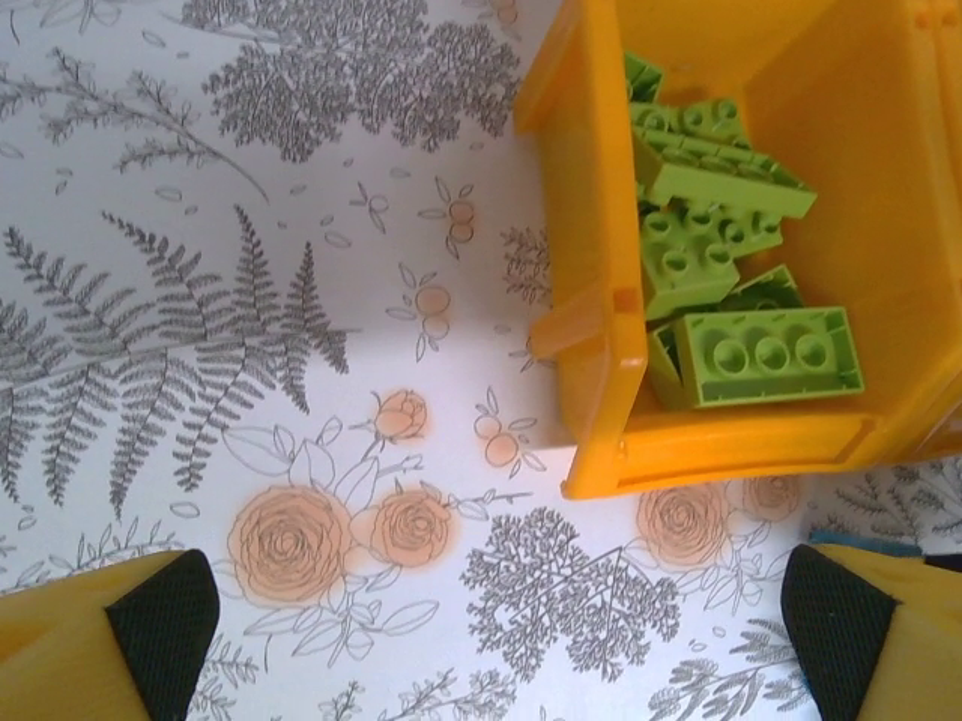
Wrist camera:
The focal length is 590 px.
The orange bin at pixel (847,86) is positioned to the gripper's right.
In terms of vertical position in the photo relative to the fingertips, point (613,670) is further down.
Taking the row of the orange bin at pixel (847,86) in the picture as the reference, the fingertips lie below it.
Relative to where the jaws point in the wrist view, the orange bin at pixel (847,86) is 7.0 cm up.
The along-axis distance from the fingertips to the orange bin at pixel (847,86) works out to 15.6 cm.
